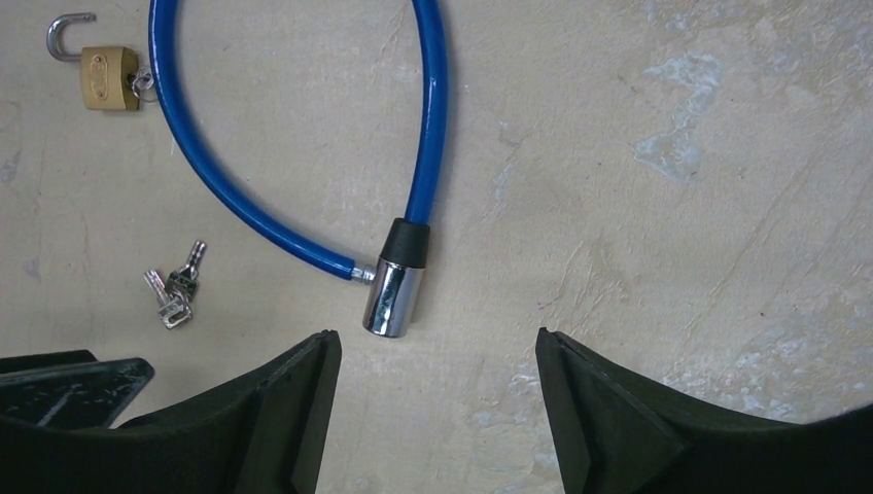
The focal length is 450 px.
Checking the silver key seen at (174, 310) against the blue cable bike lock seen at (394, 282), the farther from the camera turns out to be the silver key.
